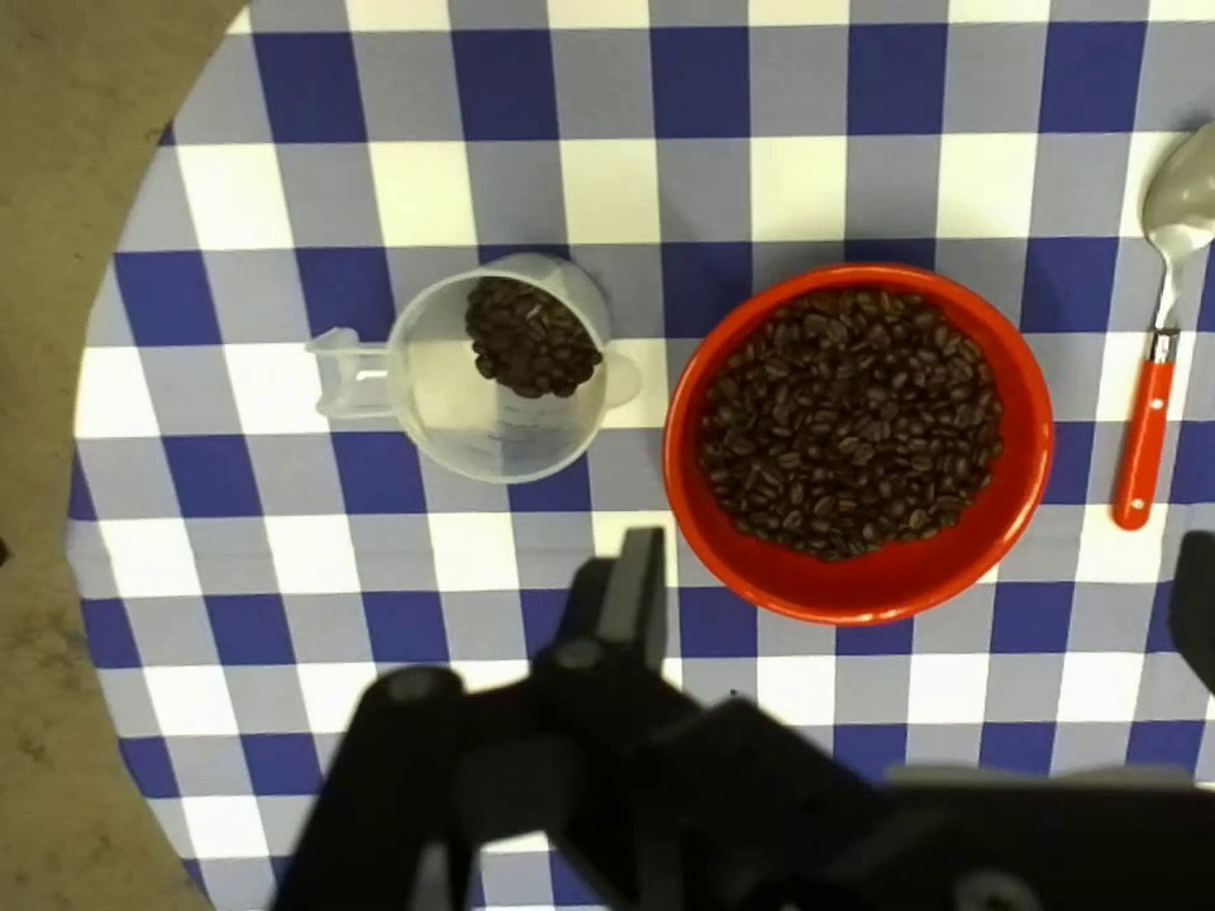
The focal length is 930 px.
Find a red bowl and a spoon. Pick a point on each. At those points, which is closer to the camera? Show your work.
Red bowl: pixel (1030, 380), depth ≈ 37.8 cm
Spoon: pixel (1148, 438), depth ≈ 44.0 cm
Depths: 37.8 < 44.0
Closer: red bowl
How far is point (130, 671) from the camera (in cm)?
49.9
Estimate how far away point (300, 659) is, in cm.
49.6
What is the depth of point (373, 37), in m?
0.384
